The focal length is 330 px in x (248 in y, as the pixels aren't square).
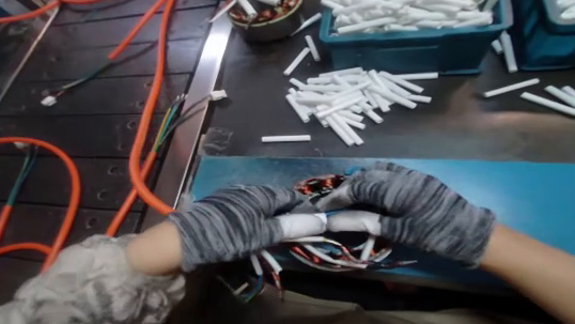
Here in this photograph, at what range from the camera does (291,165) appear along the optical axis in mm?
416

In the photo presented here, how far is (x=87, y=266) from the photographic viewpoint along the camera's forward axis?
209 mm

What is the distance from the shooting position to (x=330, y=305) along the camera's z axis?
1.549 ft

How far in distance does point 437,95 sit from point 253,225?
1.069 feet

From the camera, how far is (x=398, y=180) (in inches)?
10.17

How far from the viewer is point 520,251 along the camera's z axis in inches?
9.43

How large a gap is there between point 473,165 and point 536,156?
0.214 ft

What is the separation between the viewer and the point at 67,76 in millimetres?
636

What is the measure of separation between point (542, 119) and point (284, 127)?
0.296 metres

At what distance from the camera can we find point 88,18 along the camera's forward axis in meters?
0.724

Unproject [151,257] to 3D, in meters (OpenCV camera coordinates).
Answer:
(-0.090, 0.084, 0.218)

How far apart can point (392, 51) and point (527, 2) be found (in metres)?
0.180

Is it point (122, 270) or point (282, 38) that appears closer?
point (122, 270)

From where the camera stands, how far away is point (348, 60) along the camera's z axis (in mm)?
427

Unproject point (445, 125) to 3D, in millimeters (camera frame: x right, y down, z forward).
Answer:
(186, -57, 401)

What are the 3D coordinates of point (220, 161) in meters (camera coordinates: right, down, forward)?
(-0.089, 0.000, 0.442)

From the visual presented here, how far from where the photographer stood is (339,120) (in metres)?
0.419

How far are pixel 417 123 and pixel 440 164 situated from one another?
76 millimetres

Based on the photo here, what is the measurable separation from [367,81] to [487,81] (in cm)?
14.4
